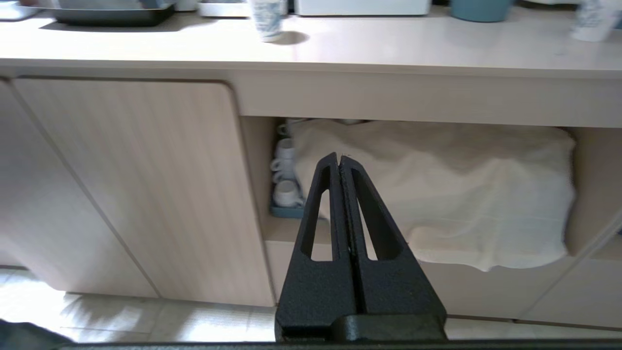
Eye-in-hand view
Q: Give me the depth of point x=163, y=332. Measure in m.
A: 1.073 m
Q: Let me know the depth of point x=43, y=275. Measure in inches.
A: 42.6 in
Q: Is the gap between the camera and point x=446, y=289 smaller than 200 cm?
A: yes
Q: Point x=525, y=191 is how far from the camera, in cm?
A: 77.2 cm
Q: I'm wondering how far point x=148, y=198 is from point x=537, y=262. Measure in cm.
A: 97.5 cm
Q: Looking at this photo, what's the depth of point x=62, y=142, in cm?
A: 65.4 cm
